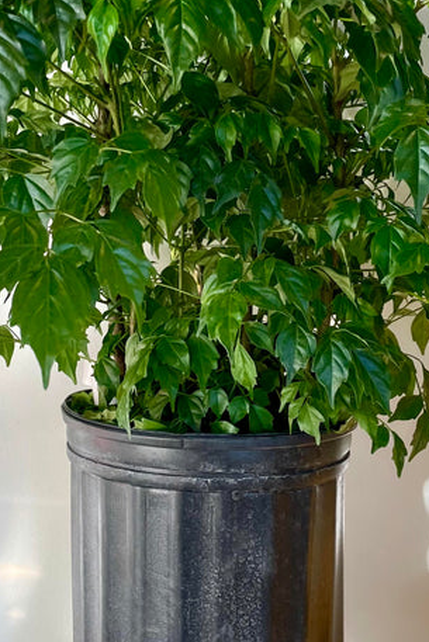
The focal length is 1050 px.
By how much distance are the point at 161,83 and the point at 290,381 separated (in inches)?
11.8

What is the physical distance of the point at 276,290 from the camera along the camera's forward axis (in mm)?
829

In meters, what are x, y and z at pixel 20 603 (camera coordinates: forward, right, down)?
(1.48, -0.26, 0.38)

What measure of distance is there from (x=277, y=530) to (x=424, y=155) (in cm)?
36

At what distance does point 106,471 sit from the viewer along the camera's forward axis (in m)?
0.97

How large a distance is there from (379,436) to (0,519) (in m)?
0.73

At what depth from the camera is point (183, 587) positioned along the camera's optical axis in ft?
3.13

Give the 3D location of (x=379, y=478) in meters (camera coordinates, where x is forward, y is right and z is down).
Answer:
(1.48, 0.23, 0.21)

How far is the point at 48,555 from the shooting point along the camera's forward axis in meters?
1.48

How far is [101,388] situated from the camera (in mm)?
1010

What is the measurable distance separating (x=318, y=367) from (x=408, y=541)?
0.74 m

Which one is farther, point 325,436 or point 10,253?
point 325,436

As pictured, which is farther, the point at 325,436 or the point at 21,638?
the point at 21,638

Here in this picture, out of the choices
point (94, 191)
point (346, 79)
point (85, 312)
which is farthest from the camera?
point (346, 79)

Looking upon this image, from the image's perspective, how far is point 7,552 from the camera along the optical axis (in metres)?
1.47

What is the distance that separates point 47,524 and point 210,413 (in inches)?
22.1

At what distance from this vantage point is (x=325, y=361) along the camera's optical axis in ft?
2.70

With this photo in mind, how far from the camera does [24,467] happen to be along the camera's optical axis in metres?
1.46

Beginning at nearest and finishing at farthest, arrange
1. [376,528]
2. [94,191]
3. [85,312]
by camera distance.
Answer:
[85,312], [94,191], [376,528]

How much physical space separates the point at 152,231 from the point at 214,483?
0.74ft

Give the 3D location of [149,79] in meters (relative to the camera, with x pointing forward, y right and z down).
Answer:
(0.95, -0.06, -0.22)

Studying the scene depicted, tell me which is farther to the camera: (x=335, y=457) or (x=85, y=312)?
(x=335, y=457)

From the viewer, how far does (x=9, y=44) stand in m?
0.66
